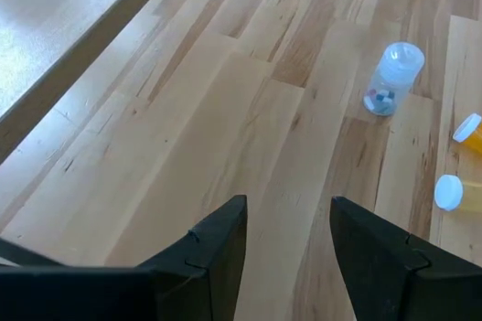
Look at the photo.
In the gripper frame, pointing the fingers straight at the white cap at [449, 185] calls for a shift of 13.0 cm right and 4.1 cm down.
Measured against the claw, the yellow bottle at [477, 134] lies right.
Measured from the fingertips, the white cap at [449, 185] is 17.6 cm away.
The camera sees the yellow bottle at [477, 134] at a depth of 24.9 cm.
